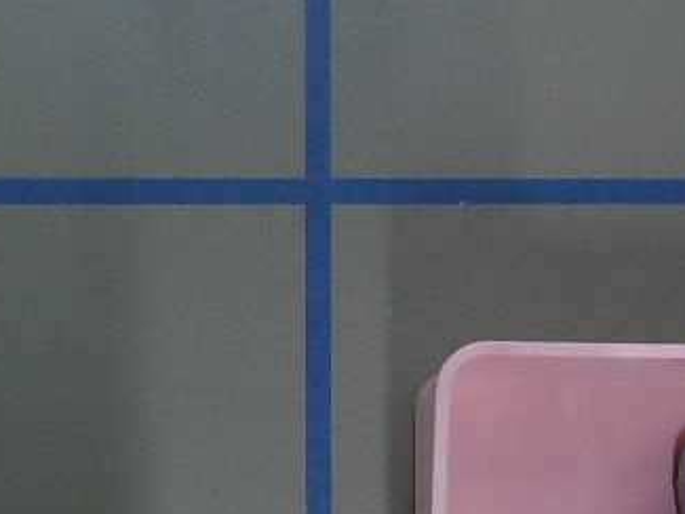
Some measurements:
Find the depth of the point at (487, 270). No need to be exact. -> Maybe 15 inches.
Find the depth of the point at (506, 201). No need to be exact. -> Maybe 15 inches.
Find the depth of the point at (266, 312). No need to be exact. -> Maybe 15 inches.
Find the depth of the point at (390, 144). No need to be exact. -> Maybe 15 inches.
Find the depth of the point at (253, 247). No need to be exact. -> Maybe 15 inches.
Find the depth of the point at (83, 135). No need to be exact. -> Maybe 15 inches.
